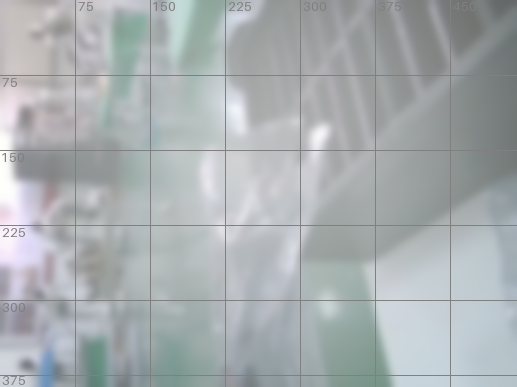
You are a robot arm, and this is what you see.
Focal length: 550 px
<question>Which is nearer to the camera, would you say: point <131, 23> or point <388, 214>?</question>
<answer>Point <388, 214>.</answer>
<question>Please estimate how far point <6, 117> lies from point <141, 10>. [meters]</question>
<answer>Roughly 4.04 metres.</answer>
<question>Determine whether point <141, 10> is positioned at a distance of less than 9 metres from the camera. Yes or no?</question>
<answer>yes</answer>
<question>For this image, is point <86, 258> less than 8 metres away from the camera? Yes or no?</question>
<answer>yes</answer>
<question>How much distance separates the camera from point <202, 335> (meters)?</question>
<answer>Looks like 4.19 metres.</answer>
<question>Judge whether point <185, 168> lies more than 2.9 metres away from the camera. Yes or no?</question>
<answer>yes</answer>
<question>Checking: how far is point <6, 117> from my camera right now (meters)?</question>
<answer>Around 8.63 metres.</answer>
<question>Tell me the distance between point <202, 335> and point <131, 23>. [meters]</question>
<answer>Approximately 3.31 metres.</answer>
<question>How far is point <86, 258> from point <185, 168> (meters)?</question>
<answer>About 1.22 metres apart.</answer>
